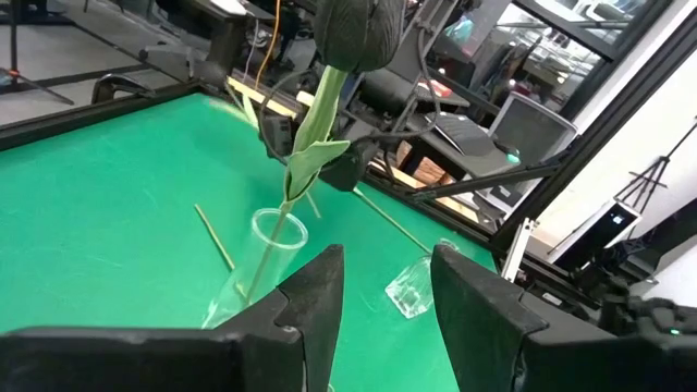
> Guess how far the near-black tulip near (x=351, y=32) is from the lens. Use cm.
13.5 cm
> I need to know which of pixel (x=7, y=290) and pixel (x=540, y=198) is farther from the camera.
Pixel (x=540, y=198)
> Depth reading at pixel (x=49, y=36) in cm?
237.9 cm
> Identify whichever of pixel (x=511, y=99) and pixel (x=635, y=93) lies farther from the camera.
Pixel (x=511, y=99)
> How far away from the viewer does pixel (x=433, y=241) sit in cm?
69.2 cm
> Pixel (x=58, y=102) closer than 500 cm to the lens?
Yes
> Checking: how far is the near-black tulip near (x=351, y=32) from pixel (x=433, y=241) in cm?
59.8 cm
